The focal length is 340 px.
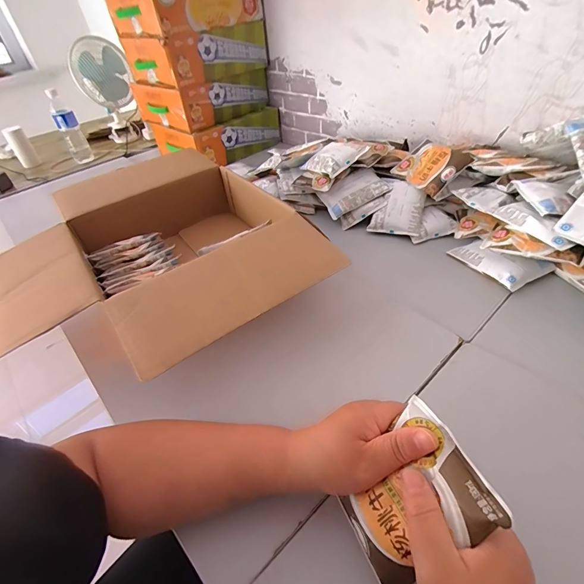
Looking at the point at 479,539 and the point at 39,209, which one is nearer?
the point at 479,539

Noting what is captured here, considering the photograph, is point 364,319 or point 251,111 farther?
point 251,111

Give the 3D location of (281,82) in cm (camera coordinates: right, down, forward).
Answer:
(-3.1, -61.6, 100.3)

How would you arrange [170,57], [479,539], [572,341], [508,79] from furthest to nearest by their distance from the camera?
[170,57]
[508,79]
[572,341]
[479,539]

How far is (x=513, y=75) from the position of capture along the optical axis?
1.948 ft

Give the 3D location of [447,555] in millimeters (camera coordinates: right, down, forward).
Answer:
(100, 169, 218)

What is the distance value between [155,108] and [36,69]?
1.844 metres

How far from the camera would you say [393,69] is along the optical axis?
2.446 feet

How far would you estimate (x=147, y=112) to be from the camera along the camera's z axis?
1.073m

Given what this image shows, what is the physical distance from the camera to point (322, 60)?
0.862 meters

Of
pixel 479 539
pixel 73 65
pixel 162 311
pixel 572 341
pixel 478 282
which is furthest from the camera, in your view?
pixel 73 65

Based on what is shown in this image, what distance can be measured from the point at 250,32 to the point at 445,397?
1004 mm

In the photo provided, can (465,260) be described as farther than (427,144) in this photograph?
No

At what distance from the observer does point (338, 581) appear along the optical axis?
303 millimetres

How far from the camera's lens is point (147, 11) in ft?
2.525

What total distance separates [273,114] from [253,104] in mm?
76

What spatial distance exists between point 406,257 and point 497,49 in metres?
0.390

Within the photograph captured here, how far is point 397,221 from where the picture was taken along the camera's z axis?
0.648 metres

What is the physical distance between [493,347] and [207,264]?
39.8cm

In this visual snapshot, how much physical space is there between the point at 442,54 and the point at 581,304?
519 millimetres

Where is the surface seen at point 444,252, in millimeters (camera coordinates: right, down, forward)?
(271, -70, 605)

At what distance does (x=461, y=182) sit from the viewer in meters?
0.652

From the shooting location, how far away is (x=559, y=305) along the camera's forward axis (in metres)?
0.489
